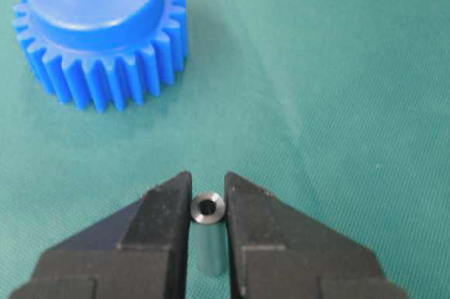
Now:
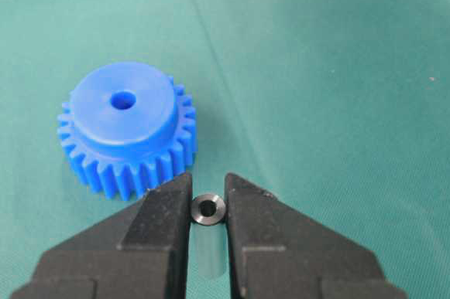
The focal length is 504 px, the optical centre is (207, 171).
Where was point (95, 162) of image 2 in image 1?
[59, 57]
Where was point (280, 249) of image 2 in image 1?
on the gripper
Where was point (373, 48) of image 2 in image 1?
out of view
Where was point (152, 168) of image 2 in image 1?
[131, 63]
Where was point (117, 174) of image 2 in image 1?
[87, 71]
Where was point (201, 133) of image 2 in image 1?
[194, 33]
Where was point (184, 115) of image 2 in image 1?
[172, 2]
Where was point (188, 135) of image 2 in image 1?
[177, 25]
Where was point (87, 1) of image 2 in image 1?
out of view
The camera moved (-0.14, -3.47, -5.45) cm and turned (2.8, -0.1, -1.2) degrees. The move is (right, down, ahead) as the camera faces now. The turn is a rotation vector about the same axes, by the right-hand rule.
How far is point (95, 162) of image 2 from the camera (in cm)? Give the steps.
In image 1: (59, 57)
Lens distortion: small
Corrected for the turn = (59, 57) rotated by (-2.8, 0.1, 1.2) degrees = (64, 80)
Disparity in y = 80 − 162 = -82 px
Pixels from centre = 80 − 171 = -91 px
Depth = (focal length × move down − pixels from centre × move ahead) ÷ disparity = (504 × (-3.47) − (-91) × (-5.45)) ÷ (-82) = (-1748.88 − 495.95) ÷ (-82) = -2244.83 ÷ (-82) = 27.4 cm
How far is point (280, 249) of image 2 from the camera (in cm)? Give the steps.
In image 1: it moves with the camera, so can't triangulate
Depth by eye ≈ 9.7 cm
